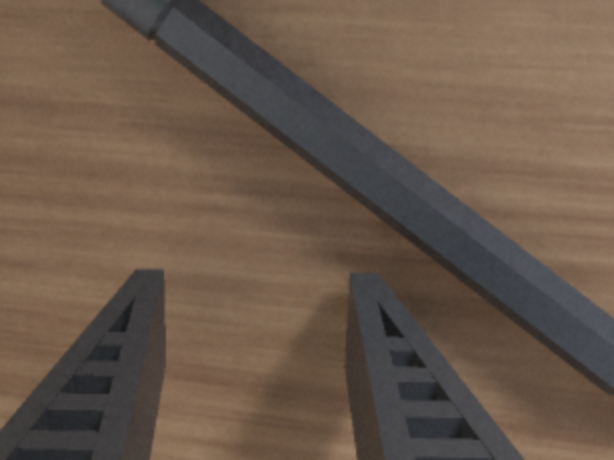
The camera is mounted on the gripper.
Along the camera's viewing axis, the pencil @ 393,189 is 12.5 cm out.
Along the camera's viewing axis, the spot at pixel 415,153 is 13.2 cm out.
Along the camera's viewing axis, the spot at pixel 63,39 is 13.5 cm out.
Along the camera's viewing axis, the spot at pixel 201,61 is 12.4 cm out.
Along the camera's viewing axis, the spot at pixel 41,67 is 13.7 cm out.
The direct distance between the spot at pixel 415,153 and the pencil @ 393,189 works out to 0.9 cm.
